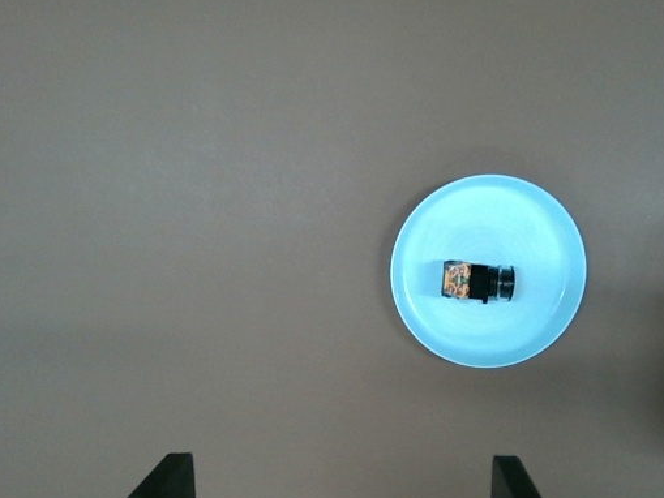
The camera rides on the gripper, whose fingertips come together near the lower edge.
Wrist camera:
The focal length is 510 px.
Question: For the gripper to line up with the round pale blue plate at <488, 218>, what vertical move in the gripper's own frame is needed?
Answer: Up 105 mm.

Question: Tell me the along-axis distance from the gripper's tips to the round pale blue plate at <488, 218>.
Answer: 339 mm.

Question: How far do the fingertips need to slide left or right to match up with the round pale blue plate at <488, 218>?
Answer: Right 121 mm.

